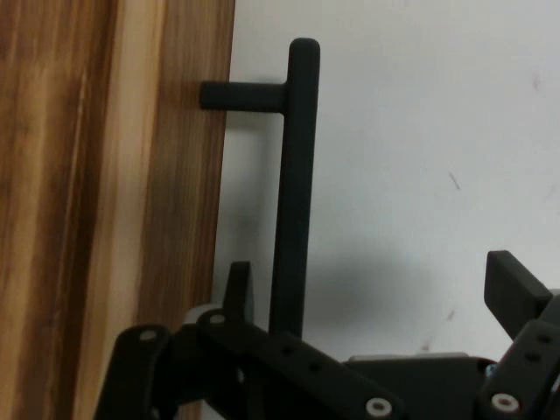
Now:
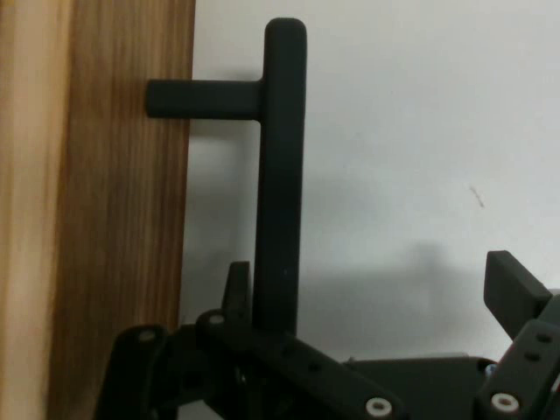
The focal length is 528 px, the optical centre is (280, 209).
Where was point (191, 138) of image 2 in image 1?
[226, 129]
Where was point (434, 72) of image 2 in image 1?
[423, 83]
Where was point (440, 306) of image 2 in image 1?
[420, 269]
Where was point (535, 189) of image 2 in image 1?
[499, 179]
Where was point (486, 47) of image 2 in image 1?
[465, 65]
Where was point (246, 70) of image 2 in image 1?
[273, 76]
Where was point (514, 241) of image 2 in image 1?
[481, 220]
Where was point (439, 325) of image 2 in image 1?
[419, 283]
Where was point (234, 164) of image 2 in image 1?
[261, 151]
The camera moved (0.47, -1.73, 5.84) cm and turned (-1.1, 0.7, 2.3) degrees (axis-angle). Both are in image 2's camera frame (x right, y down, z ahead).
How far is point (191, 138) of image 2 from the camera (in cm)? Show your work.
Match in image 1: (226, 129)
Lens distortion: small
With the camera's turn undone = (226, 129) rotated by (1.1, -0.7, -2.3) degrees = (216, 121)
Parallax in x = 216 - 191 = 25 px
Pixels from centre = 216 - 280 = -64 px
Depth = (focal length × move right - pixels from centre × move ahead) / parallax = (528 × 0.47 - (-64) × 5.84) / 25 = (248.16 - (-373.76)) / 25 = 621.92 / 25 = 24.9 cm
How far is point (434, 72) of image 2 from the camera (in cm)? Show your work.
Match in image 1: (423, 83)
Lens distortion: small
With the camera's turn undone = (423, 83) rotated by (1.1, -0.7, -2.3) degrees = (411, 67)
Parallax in x = 411 - 434 = -23 px
Pixels from centre = 411 - 280 = 131 px
Depth = (focal length × move right - pixels from centre × move ahead) / parallax = (528 × 0.47 - 131 × 5.84) / (-23) = (248.16 - 765.04) / (-23) = -516.88 / (-23) = 22.5 cm
